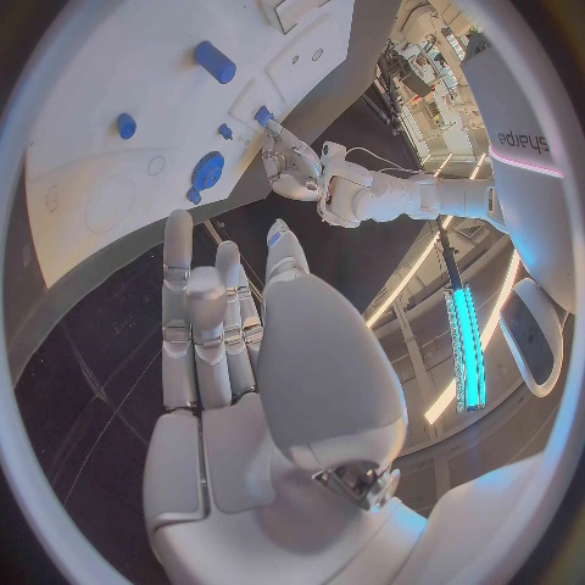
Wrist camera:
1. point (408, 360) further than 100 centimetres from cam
yes
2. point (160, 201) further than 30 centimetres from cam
no
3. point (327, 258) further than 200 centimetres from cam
no
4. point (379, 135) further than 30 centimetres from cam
yes
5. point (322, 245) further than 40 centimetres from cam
yes
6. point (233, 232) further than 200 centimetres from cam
no
